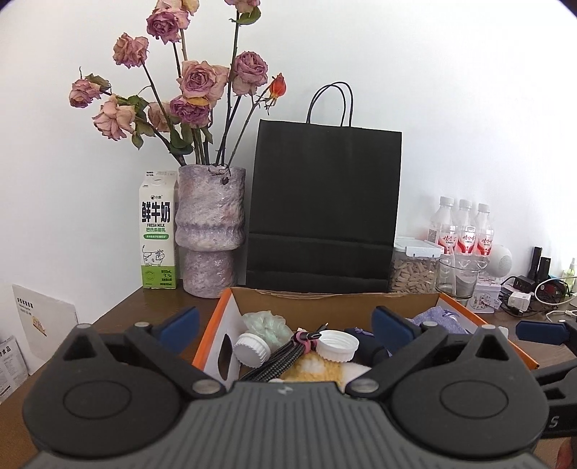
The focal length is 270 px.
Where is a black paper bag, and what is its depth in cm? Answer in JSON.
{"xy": [323, 207], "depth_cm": 44.8}
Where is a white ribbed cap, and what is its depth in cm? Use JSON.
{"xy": [251, 350], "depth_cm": 26.8}
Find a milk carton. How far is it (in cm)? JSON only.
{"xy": [159, 188], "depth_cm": 46.1}
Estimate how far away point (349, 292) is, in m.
0.467
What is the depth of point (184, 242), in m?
0.447
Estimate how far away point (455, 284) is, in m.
0.414
